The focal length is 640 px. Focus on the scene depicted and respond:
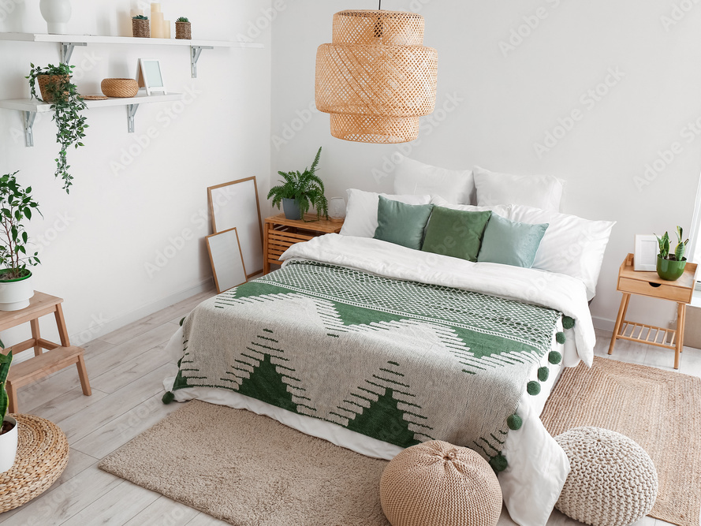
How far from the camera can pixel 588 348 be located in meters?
3.28

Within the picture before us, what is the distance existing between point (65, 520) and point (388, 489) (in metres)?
1.22

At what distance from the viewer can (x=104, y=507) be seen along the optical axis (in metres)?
2.50

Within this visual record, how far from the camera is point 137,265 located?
4.14 m

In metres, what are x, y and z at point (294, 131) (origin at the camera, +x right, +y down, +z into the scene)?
(-0.44, -1.03, 5.04)

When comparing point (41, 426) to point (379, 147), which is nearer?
point (41, 426)

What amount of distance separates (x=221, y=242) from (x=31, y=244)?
151 centimetres

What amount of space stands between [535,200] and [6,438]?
3.16 m

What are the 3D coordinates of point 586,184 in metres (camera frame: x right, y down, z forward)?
(1.54, -0.51, 4.18)

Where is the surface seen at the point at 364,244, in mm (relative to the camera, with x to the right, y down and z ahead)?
(88, -112, 3985)

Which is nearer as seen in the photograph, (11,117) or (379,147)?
(11,117)

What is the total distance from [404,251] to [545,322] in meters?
1.06

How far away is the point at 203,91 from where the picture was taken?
4.38m

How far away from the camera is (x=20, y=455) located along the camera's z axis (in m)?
2.52

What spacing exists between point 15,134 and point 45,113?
200 millimetres

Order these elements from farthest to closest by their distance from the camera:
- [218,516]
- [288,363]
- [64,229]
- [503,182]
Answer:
[503,182] → [64,229] → [288,363] → [218,516]

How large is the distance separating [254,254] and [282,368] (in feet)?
7.51

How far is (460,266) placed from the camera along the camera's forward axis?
3.68 metres

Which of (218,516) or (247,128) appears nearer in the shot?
(218,516)

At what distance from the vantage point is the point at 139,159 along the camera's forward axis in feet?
13.1

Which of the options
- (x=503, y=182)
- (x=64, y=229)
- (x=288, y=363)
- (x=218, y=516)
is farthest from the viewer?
(x=503, y=182)

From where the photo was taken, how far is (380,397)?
277 cm

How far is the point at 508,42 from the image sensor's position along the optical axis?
4.22m
